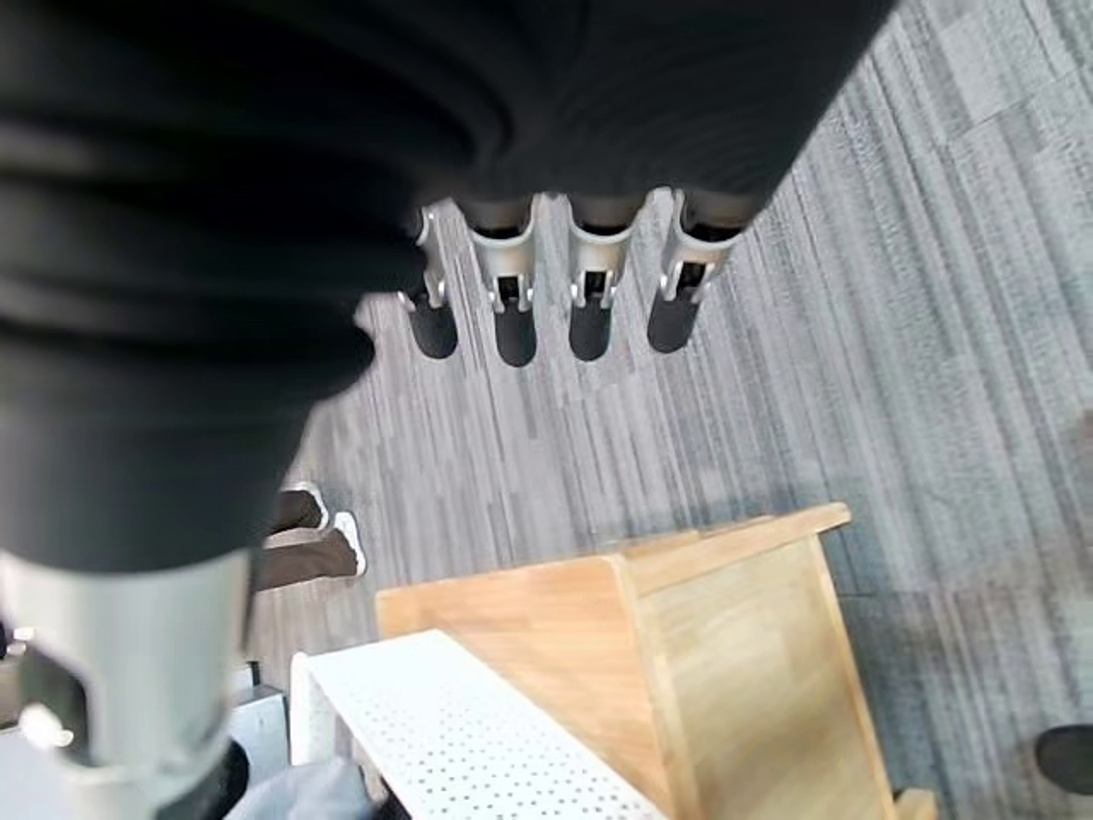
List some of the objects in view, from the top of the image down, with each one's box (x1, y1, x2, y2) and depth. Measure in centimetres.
- black round object: [647, 289, 698, 354]; 16.2 cm
- black round object: [569, 299, 611, 362]; 18.8 cm
- black round object: [494, 306, 538, 367]; 18.0 cm
- wooden cabinet: [377, 504, 903, 820]; 41.8 cm
- white shoe: [333, 511, 367, 577]; 152.9 cm
- white perforated metal shelf: [292, 630, 664, 820]; 38.6 cm
- black round object: [1035, 724, 1093, 796]; 49.1 cm

